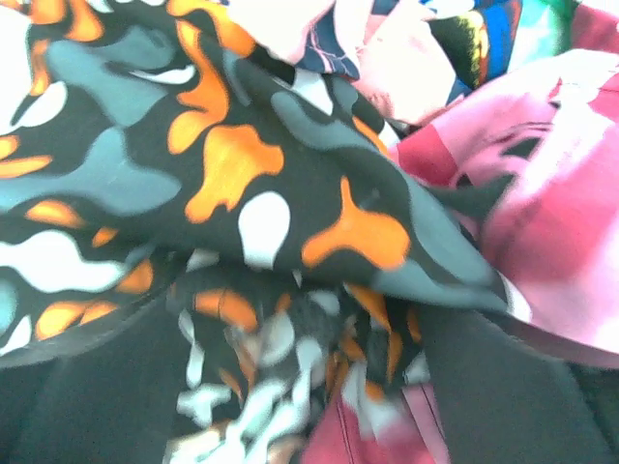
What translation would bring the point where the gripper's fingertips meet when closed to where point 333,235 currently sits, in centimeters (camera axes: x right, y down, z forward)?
(0.8, -1.8, -4.6)

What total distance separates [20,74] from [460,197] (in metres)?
0.163

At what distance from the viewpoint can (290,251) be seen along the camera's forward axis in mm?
104

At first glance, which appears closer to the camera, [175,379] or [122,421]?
[122,421]

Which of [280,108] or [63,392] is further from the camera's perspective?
[280,108]

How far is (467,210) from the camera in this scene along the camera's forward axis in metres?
0.118

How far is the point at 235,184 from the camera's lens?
11.0 centimetres

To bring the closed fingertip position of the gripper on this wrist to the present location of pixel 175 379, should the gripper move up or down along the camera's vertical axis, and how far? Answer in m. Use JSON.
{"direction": "down", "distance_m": 0.029}

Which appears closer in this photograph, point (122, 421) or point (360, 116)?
point (122, 421)

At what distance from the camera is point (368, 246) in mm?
101

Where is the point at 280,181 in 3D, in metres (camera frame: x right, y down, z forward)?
(-0.009, -0.016, 0.109)

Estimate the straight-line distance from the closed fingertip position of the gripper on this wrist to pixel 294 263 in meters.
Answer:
0.046

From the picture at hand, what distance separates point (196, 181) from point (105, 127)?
0.133 ft

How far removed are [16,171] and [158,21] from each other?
70 mm

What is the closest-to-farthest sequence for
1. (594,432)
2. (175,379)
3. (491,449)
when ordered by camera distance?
(594,432) → (491,449) → (175,379)

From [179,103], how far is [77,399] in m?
0.089

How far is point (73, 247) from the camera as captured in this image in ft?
0.408

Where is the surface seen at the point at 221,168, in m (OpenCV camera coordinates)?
(-0.026, -0.020, 0.111)

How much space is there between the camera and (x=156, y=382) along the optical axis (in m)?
0.108

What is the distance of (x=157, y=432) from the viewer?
0.108 metres

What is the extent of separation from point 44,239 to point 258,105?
0.084m

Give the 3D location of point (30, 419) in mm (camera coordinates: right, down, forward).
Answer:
(-45, 29, 60)

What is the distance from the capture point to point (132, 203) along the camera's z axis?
0.367 feet

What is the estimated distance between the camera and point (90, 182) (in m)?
0.116

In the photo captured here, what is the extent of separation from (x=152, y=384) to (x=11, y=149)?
0.313ft

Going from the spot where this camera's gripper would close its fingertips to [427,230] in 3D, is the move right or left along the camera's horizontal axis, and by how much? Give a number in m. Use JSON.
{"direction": "right", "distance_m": 0.033}

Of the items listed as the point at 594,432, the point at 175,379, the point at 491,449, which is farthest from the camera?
the point at 175,379
